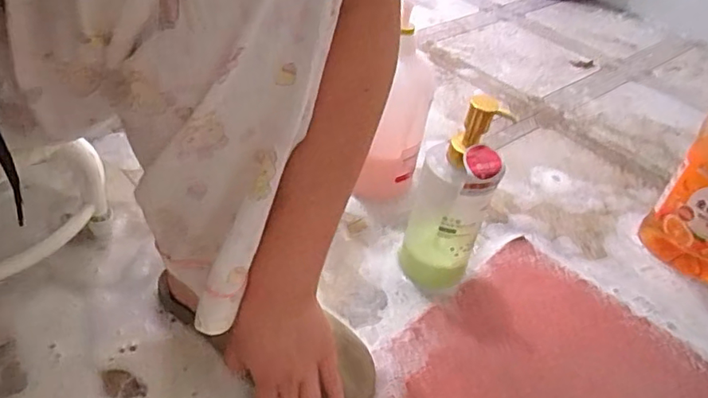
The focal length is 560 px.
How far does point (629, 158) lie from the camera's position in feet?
2.874

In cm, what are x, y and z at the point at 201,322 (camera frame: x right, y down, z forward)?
(-11.5, 9.3, 41.7)

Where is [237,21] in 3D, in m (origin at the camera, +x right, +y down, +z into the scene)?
(-0.054, -0.082, 0.258)

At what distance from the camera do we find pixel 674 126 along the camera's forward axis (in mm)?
954

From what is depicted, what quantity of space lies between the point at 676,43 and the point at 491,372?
104.0cm

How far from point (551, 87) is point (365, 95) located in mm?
728

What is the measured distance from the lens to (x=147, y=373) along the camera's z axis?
19.16 inches

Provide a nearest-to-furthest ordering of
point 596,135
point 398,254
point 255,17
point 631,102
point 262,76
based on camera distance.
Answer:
point 255,17, point 262,76, point 398,254, point 596,135, point 631,102

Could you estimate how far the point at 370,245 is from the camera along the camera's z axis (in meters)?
0.653

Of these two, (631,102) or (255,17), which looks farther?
(631,102)

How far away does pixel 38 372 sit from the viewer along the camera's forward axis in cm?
47.3

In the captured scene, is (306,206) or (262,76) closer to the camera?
(262,76)

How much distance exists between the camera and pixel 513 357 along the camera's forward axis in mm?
559

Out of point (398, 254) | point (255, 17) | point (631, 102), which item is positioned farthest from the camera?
point (631, 102)

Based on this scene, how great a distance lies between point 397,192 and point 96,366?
1.261ft

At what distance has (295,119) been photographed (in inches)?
12.99

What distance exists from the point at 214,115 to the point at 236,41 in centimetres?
5.1

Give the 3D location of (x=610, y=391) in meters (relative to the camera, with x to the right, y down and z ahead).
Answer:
(0.241, 0.182, 0.543)

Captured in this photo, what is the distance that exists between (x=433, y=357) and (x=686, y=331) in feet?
0.968

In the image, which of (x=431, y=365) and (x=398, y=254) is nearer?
(x=431, y=365)

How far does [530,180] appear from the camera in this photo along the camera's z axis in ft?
2.636

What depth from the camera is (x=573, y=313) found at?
610 mm

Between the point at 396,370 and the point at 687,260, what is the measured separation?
39.6 cm
